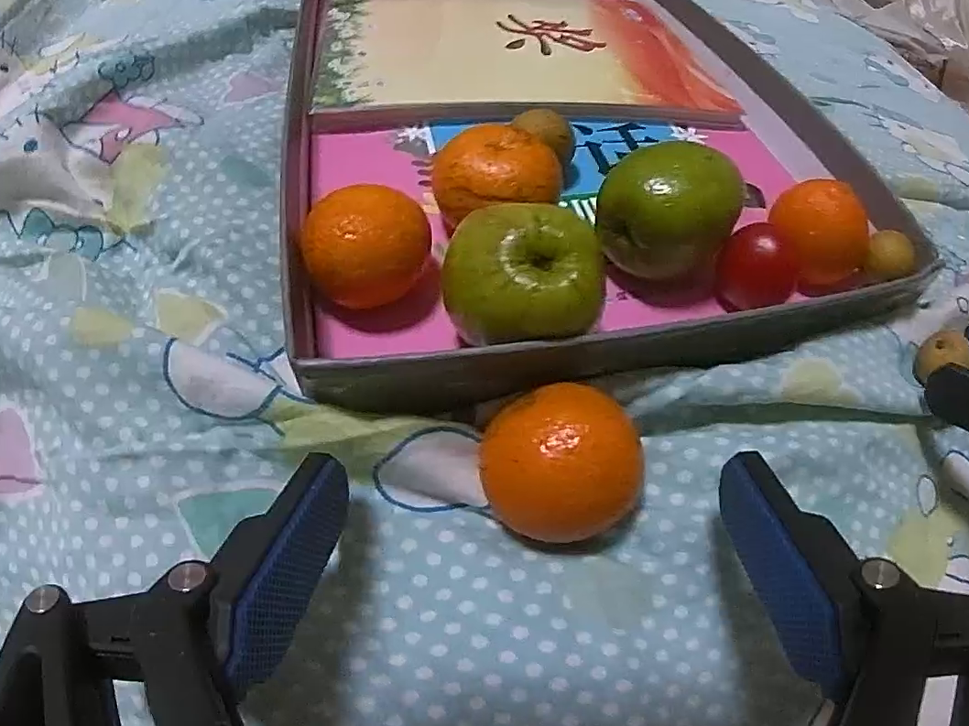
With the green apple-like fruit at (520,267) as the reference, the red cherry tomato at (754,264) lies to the right in the picture.
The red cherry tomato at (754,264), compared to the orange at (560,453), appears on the right side in the image.
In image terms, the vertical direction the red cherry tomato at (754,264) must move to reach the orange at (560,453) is down.
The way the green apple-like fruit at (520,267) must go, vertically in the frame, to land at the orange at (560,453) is down.
